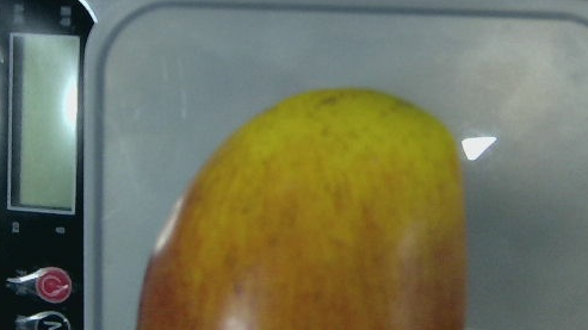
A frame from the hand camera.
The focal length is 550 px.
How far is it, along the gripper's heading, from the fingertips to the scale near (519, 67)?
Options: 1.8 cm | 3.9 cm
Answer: 1.8 cm
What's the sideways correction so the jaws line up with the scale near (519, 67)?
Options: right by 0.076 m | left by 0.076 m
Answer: right by 0.076 m
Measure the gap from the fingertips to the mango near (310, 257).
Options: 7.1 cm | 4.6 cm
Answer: 4.6 cm
